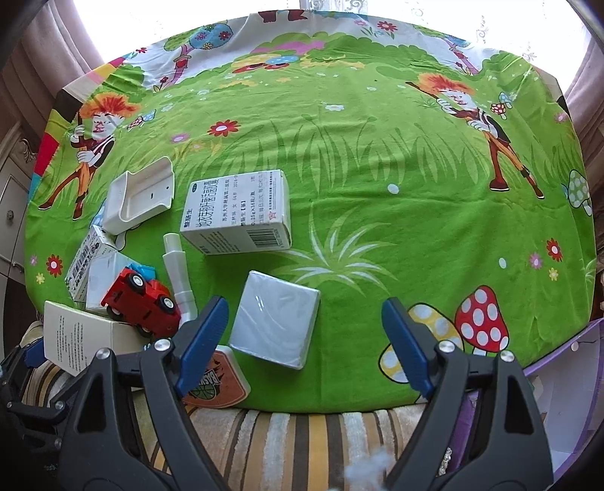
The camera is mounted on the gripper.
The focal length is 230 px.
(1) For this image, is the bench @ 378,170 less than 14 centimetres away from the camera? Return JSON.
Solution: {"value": false}
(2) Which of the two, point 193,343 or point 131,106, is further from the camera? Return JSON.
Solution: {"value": "point 131,106"}
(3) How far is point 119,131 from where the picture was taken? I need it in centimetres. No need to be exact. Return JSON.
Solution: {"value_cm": 27}
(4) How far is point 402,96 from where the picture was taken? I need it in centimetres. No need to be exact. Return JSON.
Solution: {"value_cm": 25}
